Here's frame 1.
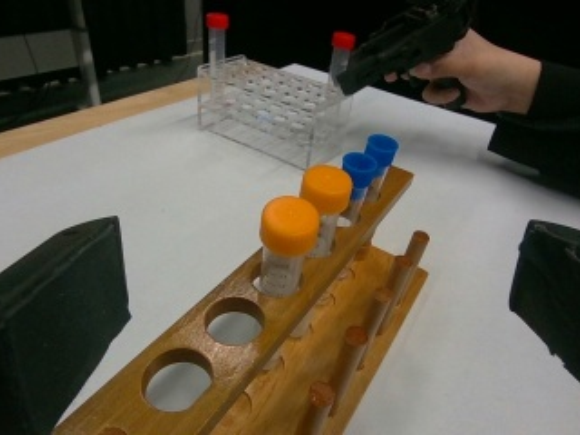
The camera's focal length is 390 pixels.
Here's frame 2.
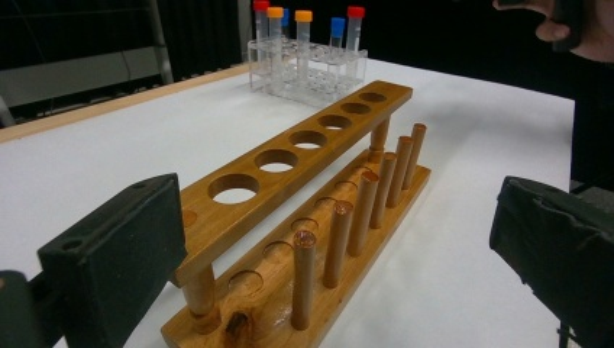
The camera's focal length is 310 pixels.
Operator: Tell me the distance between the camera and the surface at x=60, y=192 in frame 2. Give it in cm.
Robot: 27.0 centimetres or so.
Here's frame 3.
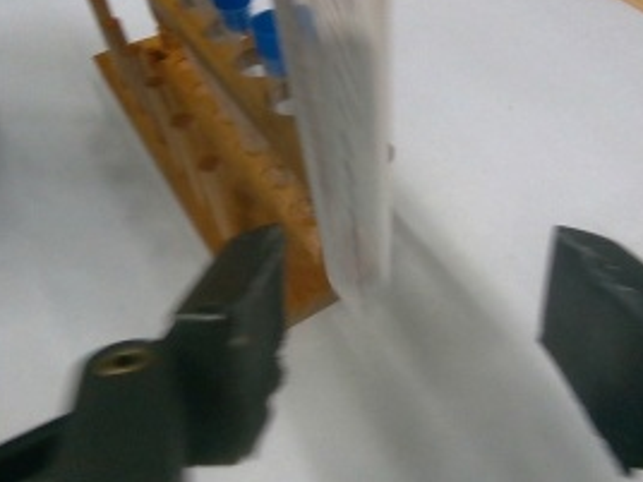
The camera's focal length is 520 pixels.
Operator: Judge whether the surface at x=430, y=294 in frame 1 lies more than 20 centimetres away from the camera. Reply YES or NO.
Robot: YES
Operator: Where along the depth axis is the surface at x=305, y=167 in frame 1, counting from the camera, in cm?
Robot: 41.1 centimetres from the camera.
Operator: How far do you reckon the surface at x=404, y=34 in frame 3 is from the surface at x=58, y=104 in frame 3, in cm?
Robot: About 24.7 centimetres, straight-line.
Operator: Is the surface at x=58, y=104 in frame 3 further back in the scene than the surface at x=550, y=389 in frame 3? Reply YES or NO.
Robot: YES
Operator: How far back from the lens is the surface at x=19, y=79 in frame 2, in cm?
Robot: It's 131.8 centimetres away.
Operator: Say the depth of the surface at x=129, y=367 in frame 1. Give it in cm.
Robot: 12.8 centimetres from the camera.
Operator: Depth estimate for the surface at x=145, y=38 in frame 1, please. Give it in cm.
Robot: About 236.6 centimetres.
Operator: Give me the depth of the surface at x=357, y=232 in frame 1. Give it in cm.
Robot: Somewhere near 20.2 centimetres.
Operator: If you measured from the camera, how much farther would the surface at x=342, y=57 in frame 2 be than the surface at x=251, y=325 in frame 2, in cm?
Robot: Approximately 25.2 centimetres.
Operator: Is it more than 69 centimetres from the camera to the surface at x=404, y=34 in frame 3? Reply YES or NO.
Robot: NO
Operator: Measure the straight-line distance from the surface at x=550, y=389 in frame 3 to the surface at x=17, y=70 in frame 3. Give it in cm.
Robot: They're about 39.4 centimetres apart.
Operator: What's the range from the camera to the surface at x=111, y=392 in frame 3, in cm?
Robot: I'd estimate 6.4 centimetres.
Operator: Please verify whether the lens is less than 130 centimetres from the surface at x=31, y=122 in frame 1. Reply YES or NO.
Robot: NO
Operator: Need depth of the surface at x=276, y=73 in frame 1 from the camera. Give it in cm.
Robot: It's about 45.2 centimetres away.
